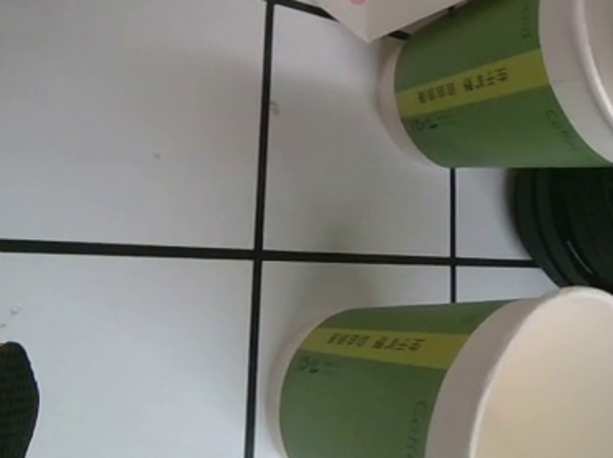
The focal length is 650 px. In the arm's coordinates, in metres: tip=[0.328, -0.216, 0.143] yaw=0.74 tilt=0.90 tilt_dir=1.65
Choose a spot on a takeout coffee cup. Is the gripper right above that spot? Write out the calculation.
Takeout coffee cup: at (474, 434)
Where the gripper would land: (79, 321)
Offset right in the picture ≈ 0.052 m
Offset up in the picture ≈ -0.019 m
Picture right, in the arm's axes = (cos(yaw), sin(yaw)) = (cos(0.74), sin(0.74)) = (0.738, 0.674)
Picture up, in the arm's axes = (-sin(yaw), cos(yaw)) = (-0.674, 0.738)
Move = offset right × picture right + offset up × picture up = 0.052 × (0.738, 0.674) + (-0.019) × (-0.674, 0.738) = (0.051, 0.021) m
New position = tip + move = (0.328, -0.216) + (0.051, 0.021) = (0.379, -0.195) m
Length of the move = √(0.051² + 0.021²) = 0.055 m
Lined up (within 0.02 m)? 0.055 ≥ 0.02, so no
